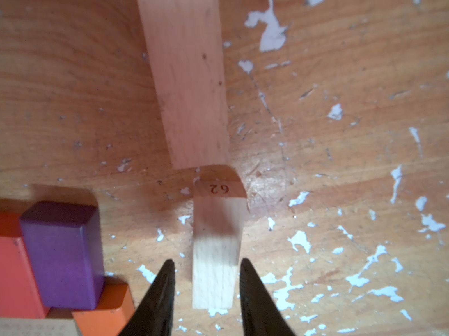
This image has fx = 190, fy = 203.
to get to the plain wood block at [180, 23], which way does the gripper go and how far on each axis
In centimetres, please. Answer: You'd move 0.9 cm left, 9.8 cm up and 1.0 cm forward.
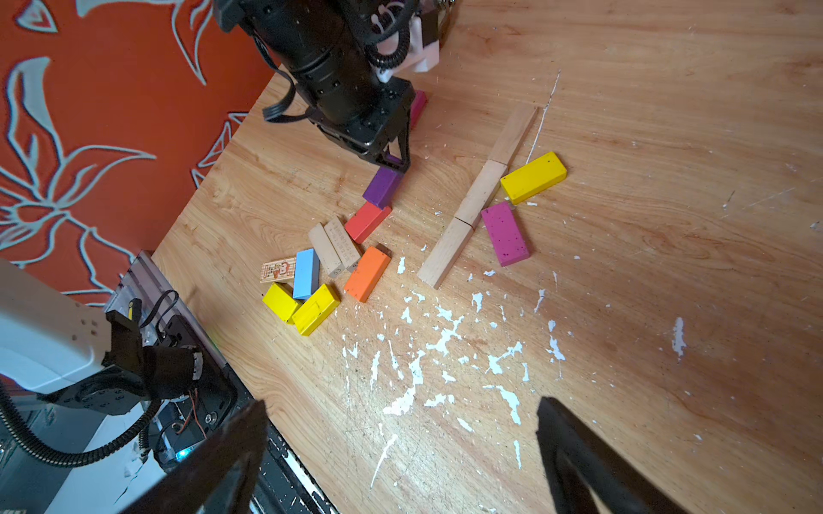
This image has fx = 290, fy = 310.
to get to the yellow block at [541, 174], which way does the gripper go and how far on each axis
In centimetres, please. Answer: You'd move 14.5 cm right, 1.9 cm up and 24.6 cm forward.
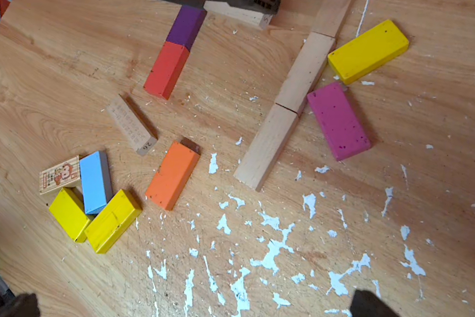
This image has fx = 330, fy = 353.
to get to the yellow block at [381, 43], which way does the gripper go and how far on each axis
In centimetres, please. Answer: You'd move 16.3 cm right, 1.9 cm up and 22.7 cm forward.
